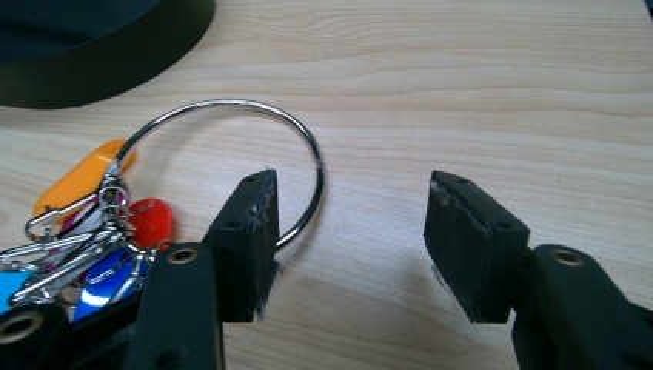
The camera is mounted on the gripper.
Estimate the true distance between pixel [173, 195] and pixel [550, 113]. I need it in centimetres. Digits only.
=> 16.7
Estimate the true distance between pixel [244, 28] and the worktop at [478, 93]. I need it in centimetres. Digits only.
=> 13.9
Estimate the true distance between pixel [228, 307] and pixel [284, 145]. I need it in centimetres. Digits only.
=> 8.9
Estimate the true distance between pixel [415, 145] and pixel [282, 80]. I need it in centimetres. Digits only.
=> 7.7
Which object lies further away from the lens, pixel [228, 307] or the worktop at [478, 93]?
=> worktop at [478, 93]
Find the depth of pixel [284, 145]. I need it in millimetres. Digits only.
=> 150
